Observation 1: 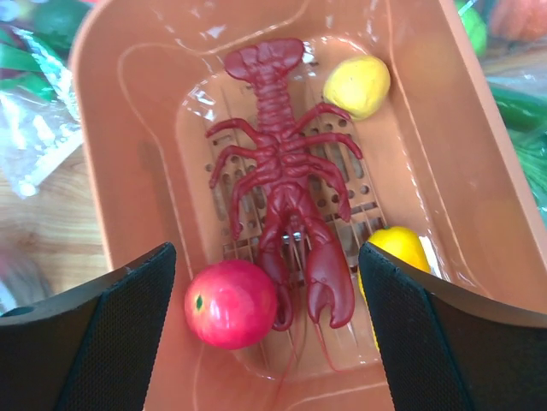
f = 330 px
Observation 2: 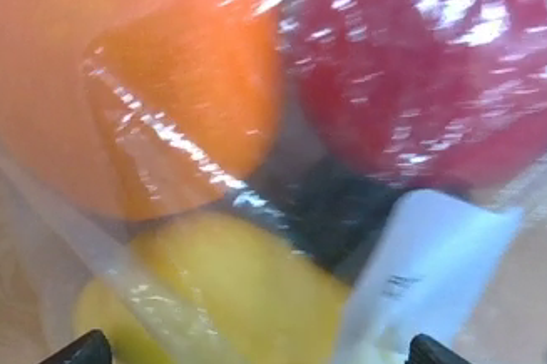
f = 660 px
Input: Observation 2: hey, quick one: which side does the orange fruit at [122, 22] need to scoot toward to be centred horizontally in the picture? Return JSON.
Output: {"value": "right"}
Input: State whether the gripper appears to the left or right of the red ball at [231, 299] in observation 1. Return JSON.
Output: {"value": "right"}
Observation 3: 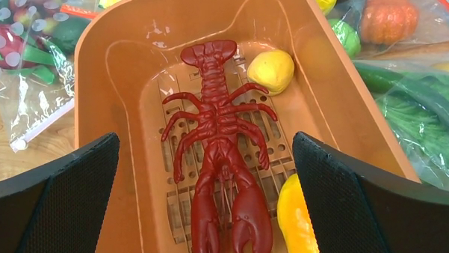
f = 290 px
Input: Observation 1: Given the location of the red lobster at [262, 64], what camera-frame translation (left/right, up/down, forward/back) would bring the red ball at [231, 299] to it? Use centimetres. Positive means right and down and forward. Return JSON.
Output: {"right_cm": 2.5, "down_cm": -21.5, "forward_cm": 5.1}
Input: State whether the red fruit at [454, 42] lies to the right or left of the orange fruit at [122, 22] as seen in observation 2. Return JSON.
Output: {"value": "right"}
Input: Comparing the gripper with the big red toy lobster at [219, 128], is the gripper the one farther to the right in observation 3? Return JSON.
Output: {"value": false}
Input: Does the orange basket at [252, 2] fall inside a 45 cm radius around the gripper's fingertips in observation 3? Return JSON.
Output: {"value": true}
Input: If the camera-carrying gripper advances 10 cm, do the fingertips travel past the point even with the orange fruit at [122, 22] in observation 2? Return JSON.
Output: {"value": true}
